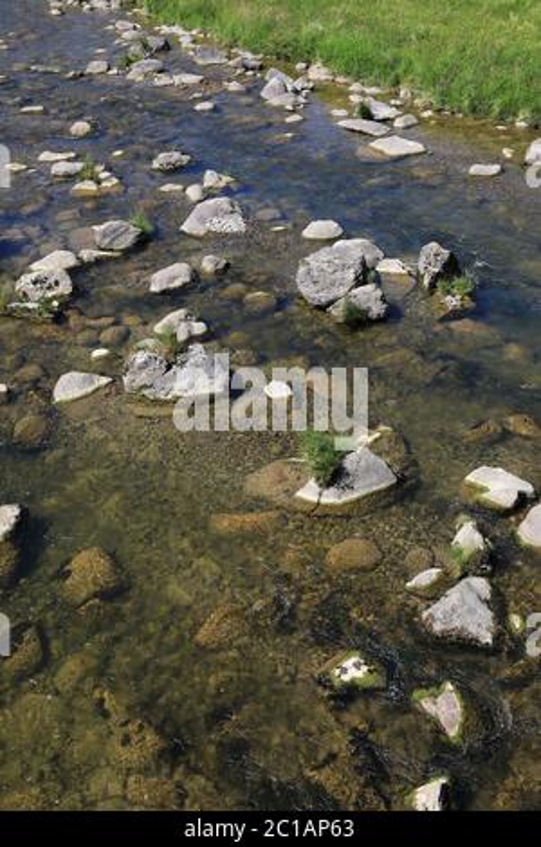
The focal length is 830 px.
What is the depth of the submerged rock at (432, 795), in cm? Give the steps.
Edge pixels: (411, 795), (448, 795)
Actual span ≈ 28.1 cm
Apparent span = 448 − 411 = 37 px
Distance from the camera = focal length × actual span ÷ apparent span = 830 × 28.1 ÷ 37 = 630.4 cm
